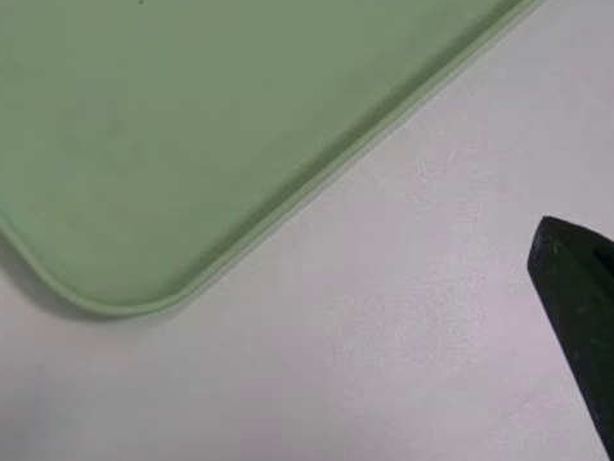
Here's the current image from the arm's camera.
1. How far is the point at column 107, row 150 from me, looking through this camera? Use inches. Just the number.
10.7
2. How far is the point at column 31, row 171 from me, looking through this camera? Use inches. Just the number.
10.3
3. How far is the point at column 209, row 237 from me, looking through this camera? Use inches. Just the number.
10.8
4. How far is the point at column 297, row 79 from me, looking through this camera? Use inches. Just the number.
11.6
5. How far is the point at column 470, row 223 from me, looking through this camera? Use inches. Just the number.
12.0
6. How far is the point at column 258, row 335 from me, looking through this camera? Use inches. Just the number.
10.8
